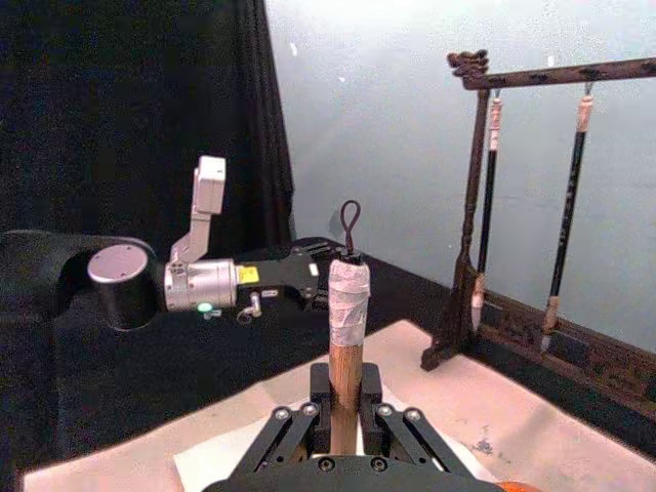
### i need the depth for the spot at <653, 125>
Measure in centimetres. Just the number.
43.3

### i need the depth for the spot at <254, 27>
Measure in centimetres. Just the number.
99.4

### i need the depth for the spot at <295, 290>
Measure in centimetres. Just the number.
46.7

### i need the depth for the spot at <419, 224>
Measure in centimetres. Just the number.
75.8

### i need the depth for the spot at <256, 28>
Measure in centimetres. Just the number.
100.0

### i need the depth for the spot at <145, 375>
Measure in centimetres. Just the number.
54.1

